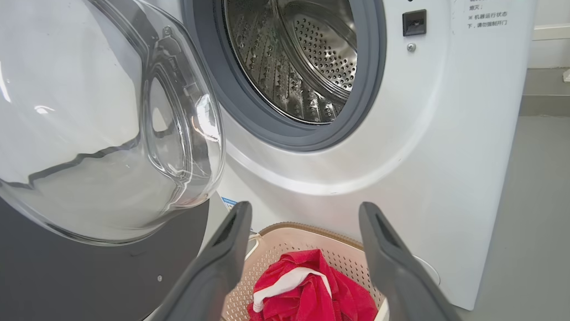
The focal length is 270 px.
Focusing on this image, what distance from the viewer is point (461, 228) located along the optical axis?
1.142 ft

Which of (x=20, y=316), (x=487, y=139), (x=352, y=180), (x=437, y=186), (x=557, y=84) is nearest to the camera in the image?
(x=20, y=316)

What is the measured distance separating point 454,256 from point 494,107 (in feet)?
0.78

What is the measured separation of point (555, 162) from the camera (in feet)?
2.29

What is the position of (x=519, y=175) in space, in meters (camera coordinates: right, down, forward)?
(0.641, 0.038, 0.697)

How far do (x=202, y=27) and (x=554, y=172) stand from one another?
0.91 meters

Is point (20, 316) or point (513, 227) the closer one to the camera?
point (20, 316)

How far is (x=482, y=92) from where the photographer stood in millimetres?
257

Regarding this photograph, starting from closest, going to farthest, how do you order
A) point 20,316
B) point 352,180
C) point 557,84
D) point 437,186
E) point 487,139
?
1. point 20,316
2. point 487,139
3. point 437,186
4. point 352,180
5. point 557,84

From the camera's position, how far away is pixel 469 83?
0.26m

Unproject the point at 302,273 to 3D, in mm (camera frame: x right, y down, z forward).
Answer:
(29, 191, 439)

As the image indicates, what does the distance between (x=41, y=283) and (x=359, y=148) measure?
0.38 metres

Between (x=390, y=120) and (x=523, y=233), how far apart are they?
0.48 metres

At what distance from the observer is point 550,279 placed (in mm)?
452

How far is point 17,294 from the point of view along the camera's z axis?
0.651 ft

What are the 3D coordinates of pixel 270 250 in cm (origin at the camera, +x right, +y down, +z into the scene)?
(-3.3, 20.1, 58.4)

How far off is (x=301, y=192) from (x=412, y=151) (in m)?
0.23

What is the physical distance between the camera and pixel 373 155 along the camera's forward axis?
393mm

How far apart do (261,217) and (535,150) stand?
82.9cm

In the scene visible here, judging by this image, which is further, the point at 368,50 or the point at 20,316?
the point at 368,50

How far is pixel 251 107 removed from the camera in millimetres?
549

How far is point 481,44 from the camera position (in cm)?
24.0

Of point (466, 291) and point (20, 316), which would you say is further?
point (466, 291)
